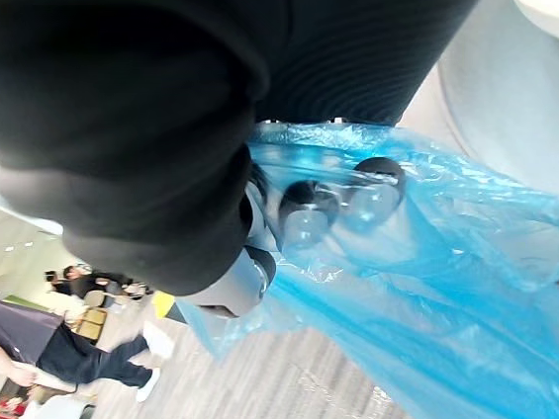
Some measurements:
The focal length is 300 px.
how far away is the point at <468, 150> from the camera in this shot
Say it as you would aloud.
Fourteen inches
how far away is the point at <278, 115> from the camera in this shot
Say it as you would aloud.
Three inches
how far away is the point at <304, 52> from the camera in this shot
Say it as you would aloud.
Two inches
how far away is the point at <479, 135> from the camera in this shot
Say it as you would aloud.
Fifteen inches
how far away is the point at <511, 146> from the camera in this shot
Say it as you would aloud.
Sixteen inches
